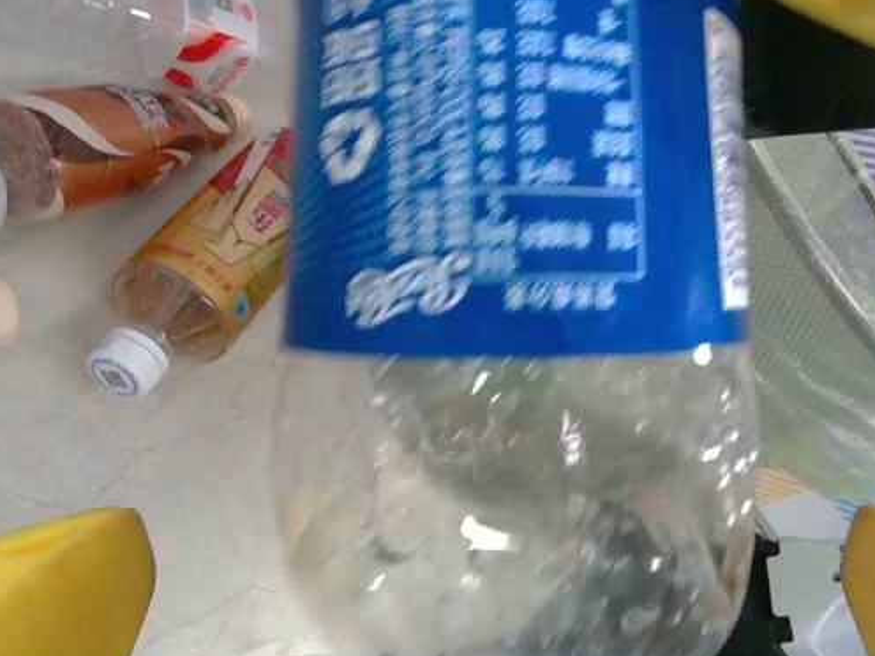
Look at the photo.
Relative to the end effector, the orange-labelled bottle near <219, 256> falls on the left.
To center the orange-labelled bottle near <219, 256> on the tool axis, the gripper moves 13cm to the left and 6cm down.
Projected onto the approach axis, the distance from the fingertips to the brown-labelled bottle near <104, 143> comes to 26cm.
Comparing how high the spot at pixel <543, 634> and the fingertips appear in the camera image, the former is lower.
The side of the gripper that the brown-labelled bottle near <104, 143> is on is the left.
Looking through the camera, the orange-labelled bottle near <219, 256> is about 34cm away.
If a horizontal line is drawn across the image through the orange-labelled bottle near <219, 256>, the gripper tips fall below it.
